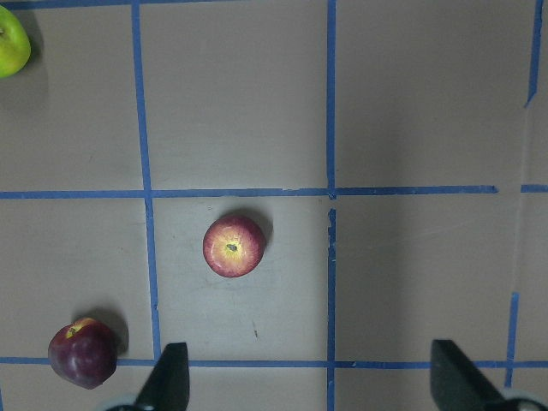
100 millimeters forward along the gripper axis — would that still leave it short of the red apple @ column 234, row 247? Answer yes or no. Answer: yes
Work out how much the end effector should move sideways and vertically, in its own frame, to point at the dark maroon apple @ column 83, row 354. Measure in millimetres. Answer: 253 millimeters left, 162 millimeters down
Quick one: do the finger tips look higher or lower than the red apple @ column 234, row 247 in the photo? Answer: lower
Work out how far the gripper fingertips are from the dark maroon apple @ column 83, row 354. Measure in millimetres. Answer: 433 millimeters
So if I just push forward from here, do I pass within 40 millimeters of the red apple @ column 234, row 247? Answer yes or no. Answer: no
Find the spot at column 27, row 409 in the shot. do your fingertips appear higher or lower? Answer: higher
